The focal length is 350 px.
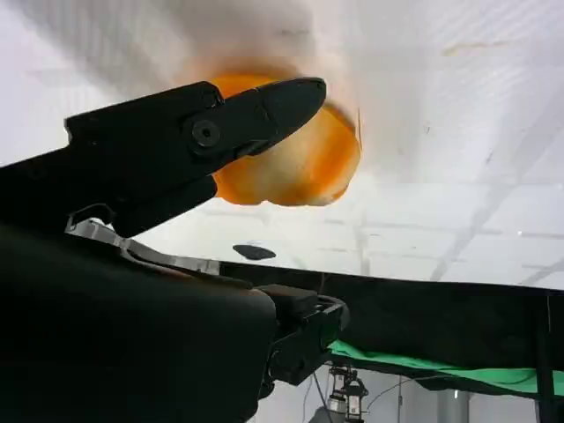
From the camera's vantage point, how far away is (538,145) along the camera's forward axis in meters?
0.165

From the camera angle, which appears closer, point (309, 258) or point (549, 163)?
point (549, 163)

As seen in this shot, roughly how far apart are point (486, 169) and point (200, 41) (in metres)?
0.163

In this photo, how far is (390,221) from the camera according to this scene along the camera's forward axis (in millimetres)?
291

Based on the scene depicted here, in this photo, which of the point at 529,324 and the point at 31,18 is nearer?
the point at 31,18

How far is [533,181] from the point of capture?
7.65 inches

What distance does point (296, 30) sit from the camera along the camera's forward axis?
5.01 inches

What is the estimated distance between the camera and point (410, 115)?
0.160 meters

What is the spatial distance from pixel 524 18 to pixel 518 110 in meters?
0.047

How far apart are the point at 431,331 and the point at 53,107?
0.780 m

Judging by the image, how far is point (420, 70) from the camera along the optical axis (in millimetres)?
135

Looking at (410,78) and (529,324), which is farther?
(529,324)

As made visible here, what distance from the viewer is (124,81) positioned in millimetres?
172

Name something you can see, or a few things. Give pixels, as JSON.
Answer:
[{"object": "bread", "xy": [300, 166]}]

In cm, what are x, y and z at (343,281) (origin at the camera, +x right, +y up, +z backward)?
(14.6, -16.1, -82.9)

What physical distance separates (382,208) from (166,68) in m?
0.181

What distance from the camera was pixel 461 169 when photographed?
7.75 inches

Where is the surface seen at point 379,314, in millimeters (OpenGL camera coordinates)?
(221, -227, -785)
